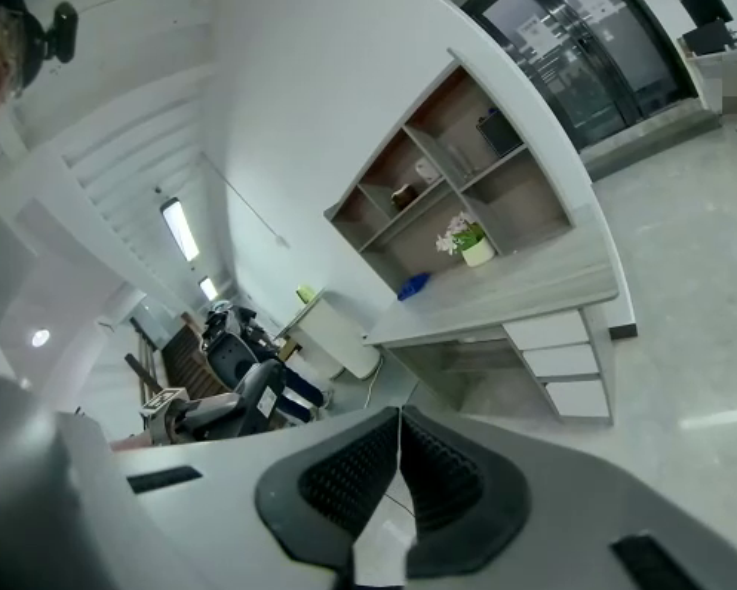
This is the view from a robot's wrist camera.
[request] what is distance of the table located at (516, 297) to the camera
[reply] 483 mm
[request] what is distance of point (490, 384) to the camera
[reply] 1107 mm
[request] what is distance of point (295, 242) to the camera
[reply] 1915 mm
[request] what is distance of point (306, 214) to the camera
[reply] 1557 mm
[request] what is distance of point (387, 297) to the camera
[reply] 1644 mm
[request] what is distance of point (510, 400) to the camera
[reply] 930 mm
